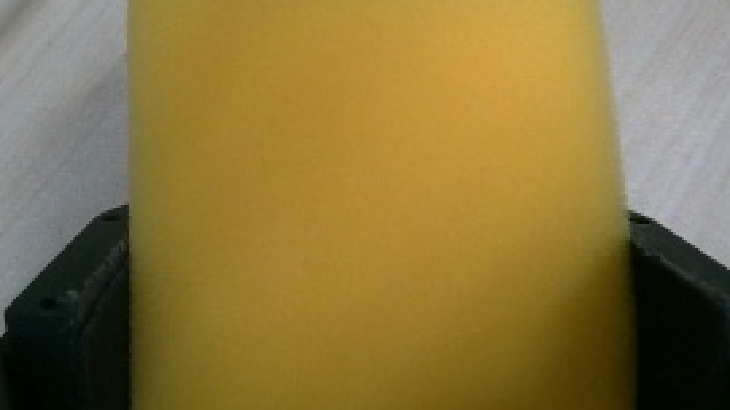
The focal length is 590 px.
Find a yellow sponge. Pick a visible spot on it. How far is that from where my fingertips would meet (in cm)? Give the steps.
Where the fingertips would meet: pixel (365, 236), depth ~ 11.4 cm
Yellow sponge: pixel (370, 238), depth ~ 7.5 cm
Forward = object depth - fingertip depth = 7.5 - 11.4 = -3.9 cm
Right of the fingertips ~ -0.3 cm
Down from the fingertips ~ -0.2 cm
Total distance = sqrt(forward**2 + right**2 + down**2) = sqrt((-3.9)**2 + (-0.3)**2 + (-0.2)**2) = 3.9 cm
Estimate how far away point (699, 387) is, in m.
0.068
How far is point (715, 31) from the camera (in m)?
0.129
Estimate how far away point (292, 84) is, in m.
0.077
